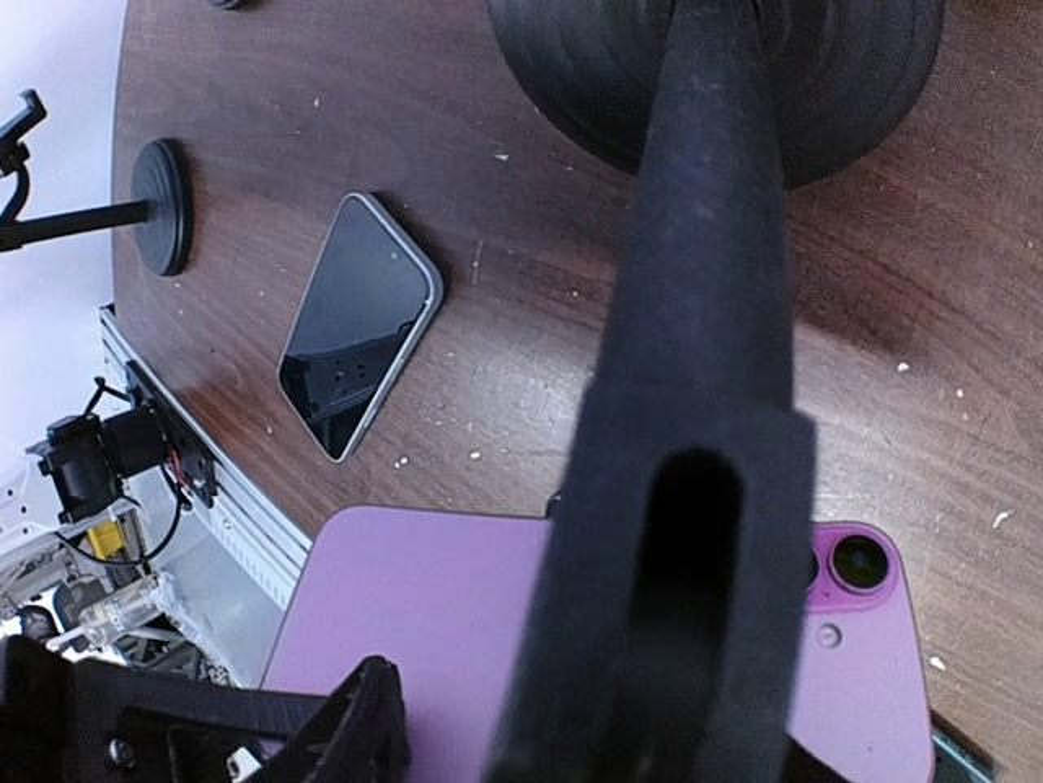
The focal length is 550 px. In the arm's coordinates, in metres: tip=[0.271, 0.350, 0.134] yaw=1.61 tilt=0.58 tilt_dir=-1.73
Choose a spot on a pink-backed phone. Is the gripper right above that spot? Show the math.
Pink-backed phone: at (421, 588)
Going straight down, the gripper lands at: (721, 452)
Error right in the image: about -0.037 m
Error up in the image: about 0.002 m
Image right, in the arm's axes = (cos(yaw), sin(yaw)) = (cos(1.61), sin(1.61)) = (-0.039, 0.999)
Image up, in the arm's axes = (-sin(yaw), cos(yaw)) = (-0.999, -0.039)
Move = error right * image right + error up * image up = -0.037 * (-0.039, 0.999) + 0.002 * (-0.999, -0.039) = (-0.001, -0.037) m
New position = tip + move = (0.271, 0.350) + (-0.001, -0.037) = (0.270, 0.313) m
Distance to move = sqrt((-0.001)^2 + (-0.037)^2) = 0.037 m
Lined up (within 0.02 m)? 0.037 >= 0.02, so no
